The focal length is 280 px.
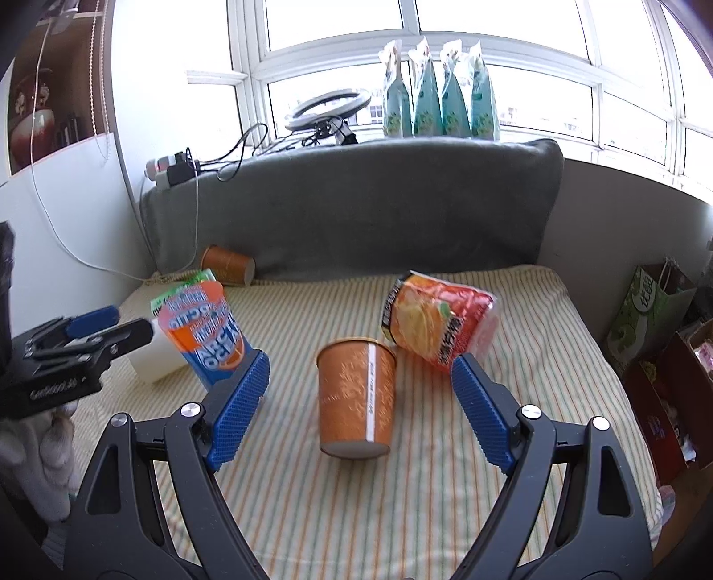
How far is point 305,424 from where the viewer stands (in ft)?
0.736

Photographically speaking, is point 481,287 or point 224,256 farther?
point 224,256

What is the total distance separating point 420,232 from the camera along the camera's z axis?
41.9 cm

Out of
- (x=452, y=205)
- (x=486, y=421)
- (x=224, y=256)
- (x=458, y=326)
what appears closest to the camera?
(x=486, y=421)

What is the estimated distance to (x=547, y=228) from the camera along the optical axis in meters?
0.375

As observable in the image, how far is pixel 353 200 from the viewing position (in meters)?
0.407

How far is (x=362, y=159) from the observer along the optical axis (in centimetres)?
37.5

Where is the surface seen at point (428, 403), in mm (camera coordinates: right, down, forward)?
(63, 110, 227)

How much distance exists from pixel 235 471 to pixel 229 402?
0.177m

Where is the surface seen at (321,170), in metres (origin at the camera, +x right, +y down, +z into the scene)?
(-0.056, -0.170, 0.389)

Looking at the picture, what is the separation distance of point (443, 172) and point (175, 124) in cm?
74.9

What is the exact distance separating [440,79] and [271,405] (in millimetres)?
635

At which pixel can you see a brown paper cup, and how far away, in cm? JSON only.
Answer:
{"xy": [357, 397], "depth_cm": 18.2}

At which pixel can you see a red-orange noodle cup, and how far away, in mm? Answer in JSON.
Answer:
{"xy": [439, 325], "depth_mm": 220}

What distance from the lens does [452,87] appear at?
1.395 ft

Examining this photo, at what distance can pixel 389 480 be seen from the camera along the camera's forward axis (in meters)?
0.170

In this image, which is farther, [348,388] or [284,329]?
[284,329]

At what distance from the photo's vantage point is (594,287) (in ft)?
1.333

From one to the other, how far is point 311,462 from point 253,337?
0.191 meters
